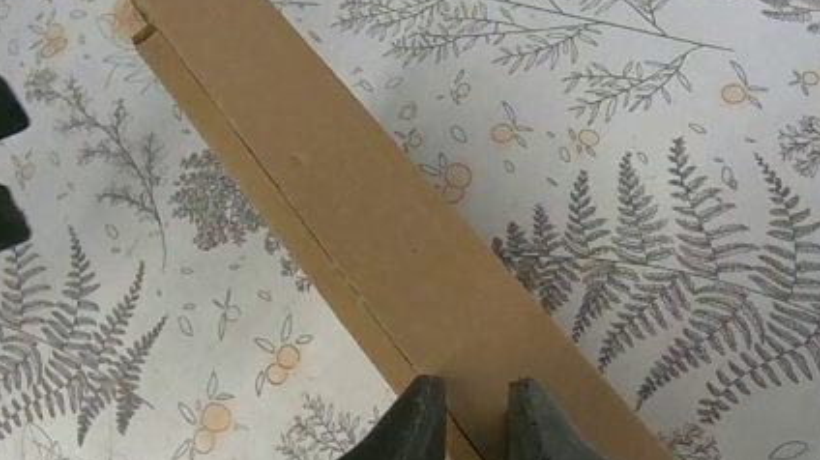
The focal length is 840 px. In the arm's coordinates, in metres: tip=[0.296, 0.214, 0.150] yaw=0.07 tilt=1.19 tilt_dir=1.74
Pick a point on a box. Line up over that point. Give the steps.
Box: at (439, 316)
Spot straight below the gripper: (481, 402)
Error right in the image ≈ -0.009 m
Error up in the image ≈ 0.017 m
Image right, in the arm's axes = (cos(yaw), sin(yaw)) = (cos(0.07), sin(0.07)) = (0.998, 0.070)
Image up, in the arm's axes = (-sin(yaw), cos(yaw)) = (-0.070, 0.998)
Move = error right × image right + error up × image up = -0.009 × (0.998, 0.070) + 0.017 × (-0.070, 0.998) = (-0.010, 0.016) m
Target = tip + move = (0.296, 0.214) + (-0.010, 0.016) = (0.286, 0.230) m
Distance to move = √((-0.010)² + 0.016²) = 0.019 m
Lined up to begin with (within 0.02 m)? 0.019 < 0.02, so yes
